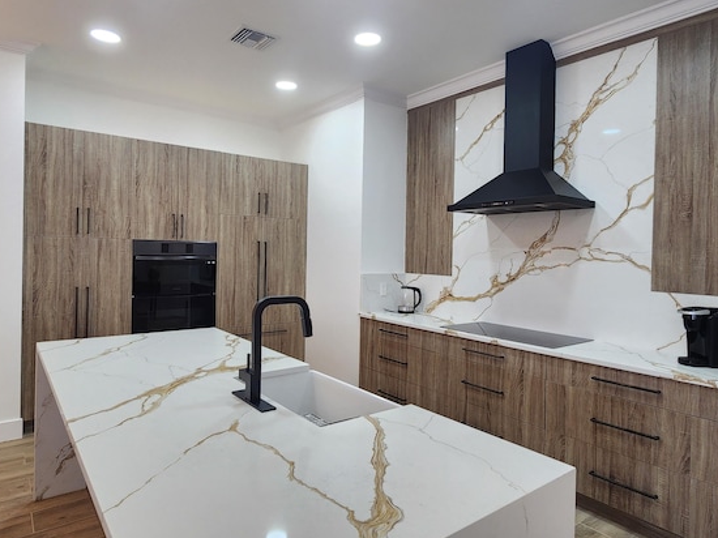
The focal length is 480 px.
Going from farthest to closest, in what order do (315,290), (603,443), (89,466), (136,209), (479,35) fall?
1. (315,290)
2. (136,209)
3. (479,35)
4. (603,443)
5. (89,466)

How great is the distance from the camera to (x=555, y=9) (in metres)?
2.60

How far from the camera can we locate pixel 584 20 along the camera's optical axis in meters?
2.70

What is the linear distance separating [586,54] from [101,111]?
3.75m

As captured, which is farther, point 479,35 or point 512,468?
point 479,35

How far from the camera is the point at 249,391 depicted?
1.57m

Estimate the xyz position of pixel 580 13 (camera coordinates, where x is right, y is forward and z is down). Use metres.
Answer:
(1.23, 2.63, -1.42)

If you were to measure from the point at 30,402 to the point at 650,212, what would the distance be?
4.20 m

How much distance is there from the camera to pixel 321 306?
4.41 m

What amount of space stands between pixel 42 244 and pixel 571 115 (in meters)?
3.68

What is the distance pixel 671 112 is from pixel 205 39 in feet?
9.11

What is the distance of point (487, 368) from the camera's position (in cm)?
293

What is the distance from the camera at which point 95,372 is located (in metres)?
1.87

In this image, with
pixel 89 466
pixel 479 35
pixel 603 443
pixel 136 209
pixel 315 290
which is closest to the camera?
pixel 89 466

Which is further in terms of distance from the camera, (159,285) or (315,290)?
(315,290)

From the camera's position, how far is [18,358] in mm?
3281

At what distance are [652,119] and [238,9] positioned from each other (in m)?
2.38

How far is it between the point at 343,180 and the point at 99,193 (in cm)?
191

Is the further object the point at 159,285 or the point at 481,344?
the point at 159,285

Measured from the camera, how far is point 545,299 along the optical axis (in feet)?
10.4

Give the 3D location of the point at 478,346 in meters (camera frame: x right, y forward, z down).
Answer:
(0.74, 2.98, 0.48)

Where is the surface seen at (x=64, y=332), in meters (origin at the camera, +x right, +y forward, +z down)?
(-2.12, 3.43, 0.45)

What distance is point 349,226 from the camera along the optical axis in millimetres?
4098
